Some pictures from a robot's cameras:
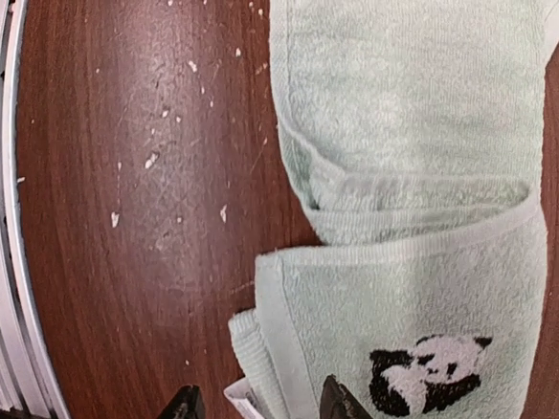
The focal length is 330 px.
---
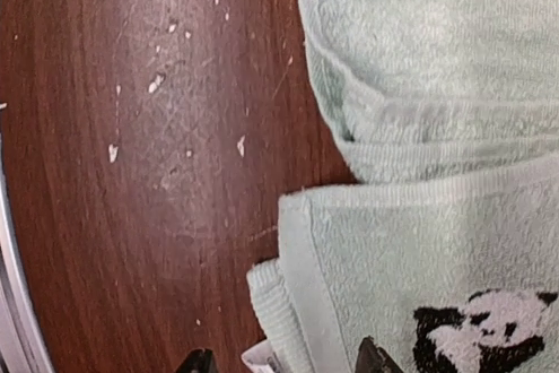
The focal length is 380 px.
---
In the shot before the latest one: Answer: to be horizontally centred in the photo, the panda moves left.
